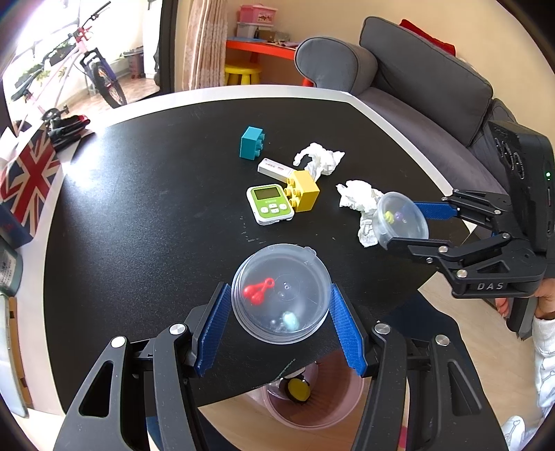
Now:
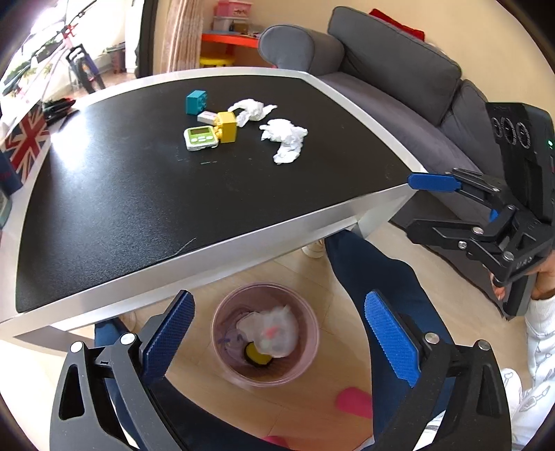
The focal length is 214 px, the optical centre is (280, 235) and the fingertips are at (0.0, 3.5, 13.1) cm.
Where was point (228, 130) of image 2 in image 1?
[307, 199]
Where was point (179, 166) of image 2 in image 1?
[252, 251]
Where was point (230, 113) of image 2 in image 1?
[306, 173]
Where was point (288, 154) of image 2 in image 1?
[371, 231]
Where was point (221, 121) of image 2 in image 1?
[299, 187]
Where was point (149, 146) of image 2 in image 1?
[203, 214]
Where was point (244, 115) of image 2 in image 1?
[315, 168]
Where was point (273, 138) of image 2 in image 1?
[354, 207]
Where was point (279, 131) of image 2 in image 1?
[360, 198]
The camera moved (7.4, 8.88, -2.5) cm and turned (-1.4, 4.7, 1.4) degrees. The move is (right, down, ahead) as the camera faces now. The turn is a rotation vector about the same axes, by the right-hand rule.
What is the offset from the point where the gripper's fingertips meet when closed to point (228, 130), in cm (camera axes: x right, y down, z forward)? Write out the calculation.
In image 1: (307, 199)
Lens distortion: too large to triangulate
Estimated depth: about 23.6 cm
Right of the camera: about -6.4 cm
Down from the camera: about -13.0 cm
From the fingertips = (right, down, depth) - fingertips = (-6.4, -13.0, 23.6) - (0.0, 3.5, 13.1) = (-6.4, -16.5, 10.5) cm
Between the fingers? no
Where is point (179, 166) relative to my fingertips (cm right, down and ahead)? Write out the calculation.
In image 1: (252, 251)
Lens distortion: too large to triangulate
Estimated depth: about 21.2 cm
Right of the camera: about -11.4 cm
Down from the camera: about -7.8 cm
From the fingertips = (right, down, depth) - fingertips = (-11.4, -7.8, 21.2) - (0.0, 3.5, 13.1) = (-11.4, -11.3, 8.1) cm
Between the fingers? no
